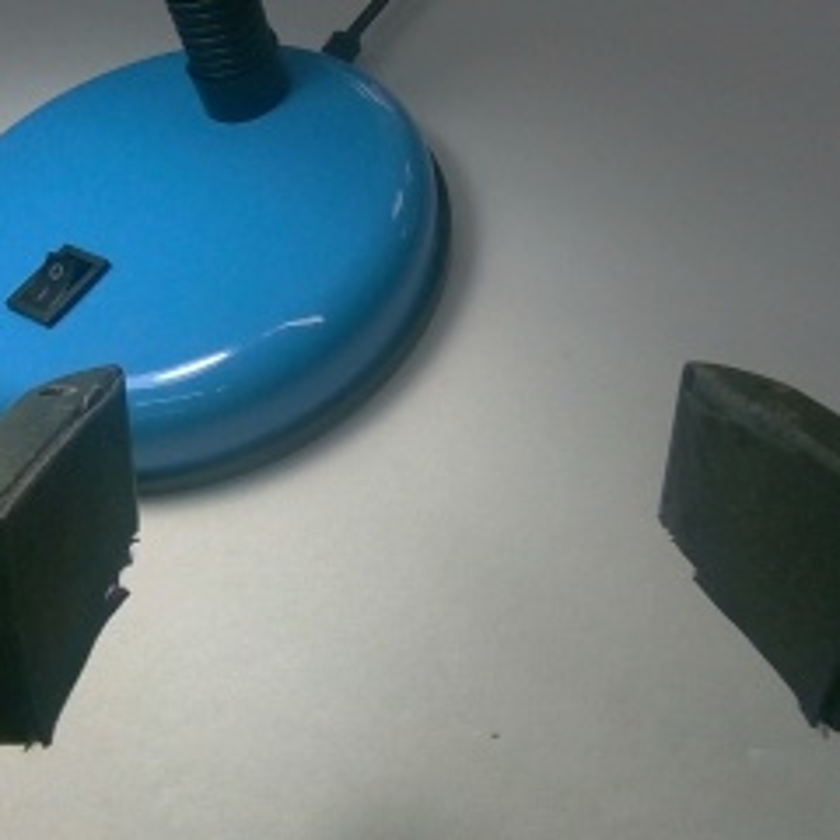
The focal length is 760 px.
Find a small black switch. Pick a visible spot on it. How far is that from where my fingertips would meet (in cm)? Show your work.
Where the fingertips would meet: pixel (405, 464), depth ~ 11.2 cm
Small black switch: pixel (71, 271), depth ~ 17.5 cm
Ahead = object depth - fingertip depth = 17.5 - 11.2 = 6.3 cm
Right of the fingertips ~ -7.2 cm
Down from the fingertips ~ -4.1 cm
Total distance = sqrt(ahead**2 + right**2 + down**2) = sqrt(6.3**2 + (-7.2)**2 + (-4.1)**2) = 10.4 cm
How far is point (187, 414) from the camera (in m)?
0.157
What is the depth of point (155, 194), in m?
0.188
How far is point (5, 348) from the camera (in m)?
0.169
